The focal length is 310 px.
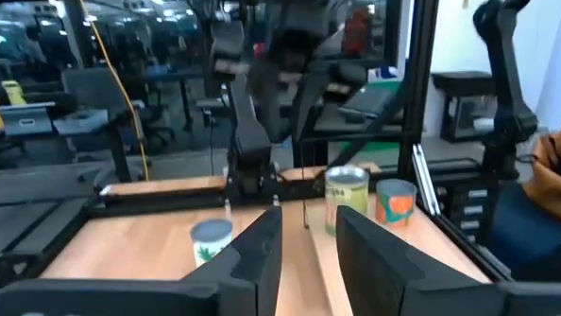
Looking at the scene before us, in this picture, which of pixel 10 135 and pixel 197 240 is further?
pixel 10 135

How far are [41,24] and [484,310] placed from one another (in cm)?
376.6

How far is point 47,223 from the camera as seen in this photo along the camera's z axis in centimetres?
228.9

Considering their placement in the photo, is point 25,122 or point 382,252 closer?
point 382,252

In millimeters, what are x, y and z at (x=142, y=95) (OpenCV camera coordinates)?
(-1490, -676, 3285)

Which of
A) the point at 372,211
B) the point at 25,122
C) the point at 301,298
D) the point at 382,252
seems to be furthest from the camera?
the point at 25,122

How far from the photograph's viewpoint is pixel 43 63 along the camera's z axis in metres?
2.911

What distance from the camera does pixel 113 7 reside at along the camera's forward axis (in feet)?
9.678

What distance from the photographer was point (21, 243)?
6.753 ft

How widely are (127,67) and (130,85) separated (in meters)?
0.187

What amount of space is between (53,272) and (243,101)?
1.517 feet

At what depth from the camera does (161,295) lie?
3.5cm

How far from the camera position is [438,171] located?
75.2cm

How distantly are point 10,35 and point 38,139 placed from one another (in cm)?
187.4

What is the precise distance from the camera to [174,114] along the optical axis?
3.392 meters

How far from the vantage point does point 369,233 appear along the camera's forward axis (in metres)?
0.082

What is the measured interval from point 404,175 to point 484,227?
0.264 meters

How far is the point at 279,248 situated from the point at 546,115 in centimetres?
377.5

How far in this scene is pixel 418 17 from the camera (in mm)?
575

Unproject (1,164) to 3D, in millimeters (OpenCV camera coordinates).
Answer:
(-3069, 67, 3314)

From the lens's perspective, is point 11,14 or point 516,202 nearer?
point 516,202

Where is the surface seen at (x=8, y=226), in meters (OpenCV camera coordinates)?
(-2.067, 0.521, 2.286)

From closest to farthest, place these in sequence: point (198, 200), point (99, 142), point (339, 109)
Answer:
point (198, 200), point (339, 109), point (99, 142)
